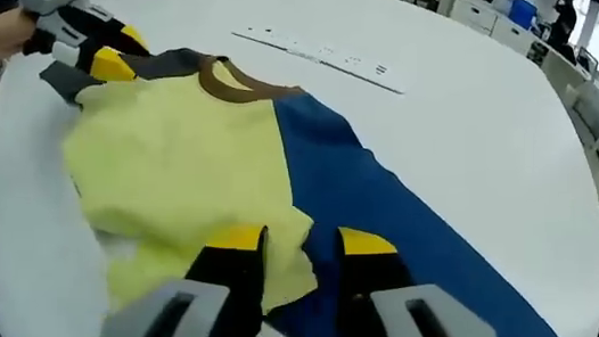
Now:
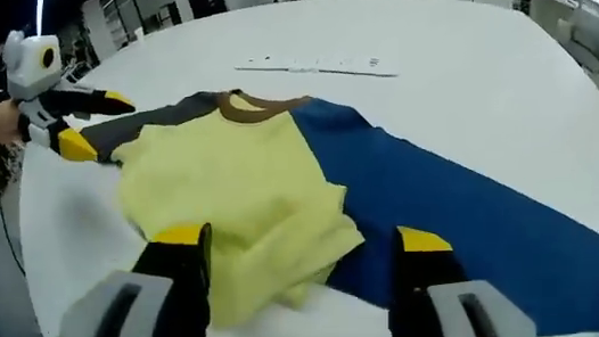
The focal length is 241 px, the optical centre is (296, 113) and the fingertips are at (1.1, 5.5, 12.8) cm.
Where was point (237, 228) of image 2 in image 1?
[171, 229]
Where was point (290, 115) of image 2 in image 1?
[273, 104]
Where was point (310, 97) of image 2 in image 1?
[301, 89]
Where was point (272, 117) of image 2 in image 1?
[253, 102]
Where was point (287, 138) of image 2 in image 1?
[262, 132]
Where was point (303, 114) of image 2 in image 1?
[287, 107]
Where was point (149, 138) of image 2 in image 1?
[116, 87]
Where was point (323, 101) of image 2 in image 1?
[314, 99]
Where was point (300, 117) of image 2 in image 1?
[282, 110]
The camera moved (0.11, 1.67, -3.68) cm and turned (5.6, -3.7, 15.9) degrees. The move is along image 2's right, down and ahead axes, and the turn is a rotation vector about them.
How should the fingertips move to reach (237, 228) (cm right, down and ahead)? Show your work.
Same point in image 1: (171, 229)
Lens distortion: too large to triangulate
Depth by eye: about 13.6 cm
Right of the camera: about -3.7 cm
Down from the camera: about 7.2 cm
From the fingertips = (right, down, depth) - fingertips = (-3.7, 7.2, 13.6) - (1.1, 5.5, 12.8) = (-4.8, 1.7, 0.8) cm
Between the fingers? maybe
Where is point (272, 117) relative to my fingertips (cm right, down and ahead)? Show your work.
Same point in image 1: (253, 102)
Lens distortion: small
Corrected for the turn = (253, 102) rotated by (-5.6, 3.7, -15.9) degrees = (271, 135)
Disparity in y = 135 - 117 = 18 px
Pixels from centre = 135 - 113 = 22 px
Depth = (focal length * move down - pixels from centre * move ahead) / disparity = (241 * 1.67 - 22 * (-3.68)) / 18 = (402.47 - (-80.96)) / 18 = 483.43 / 18 = 26.9 cm
Right of the camera = (x - centre x) * depth / focal length = (272 - 296) * 26.9 / 241 = -2.7 cm
Down from the camera = (y - centre y) * depth / focal length = (117 - 113) * 26.9 / 241 = 0.4 cm
From the fingertips = (right, down, depth) - fingertips = (-2.7, 0.4, 26.9) - (1.1, 5.5, 12.8) = (-3.8, -5.1, 14.1) cm
Between the fingers? no
